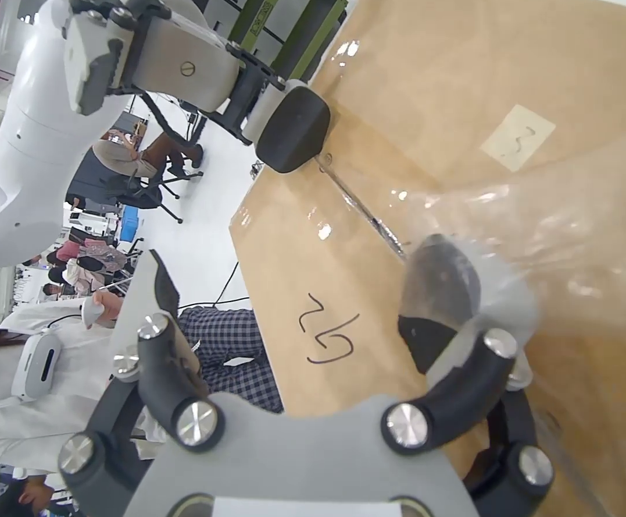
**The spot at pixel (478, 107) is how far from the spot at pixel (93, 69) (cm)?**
14.9 cm

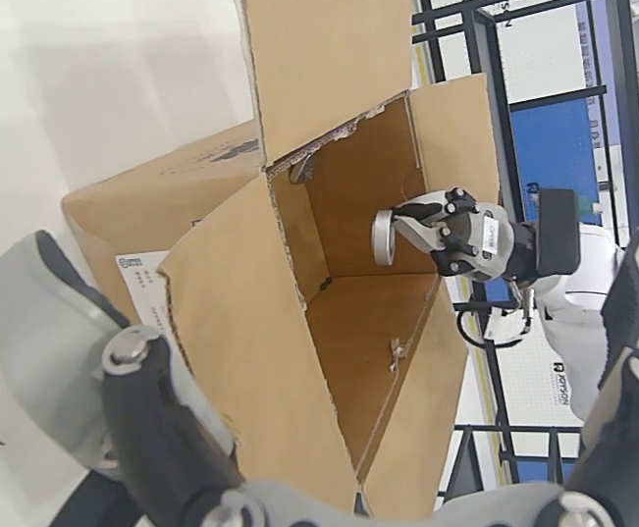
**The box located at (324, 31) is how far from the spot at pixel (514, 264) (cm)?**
27.9 cm

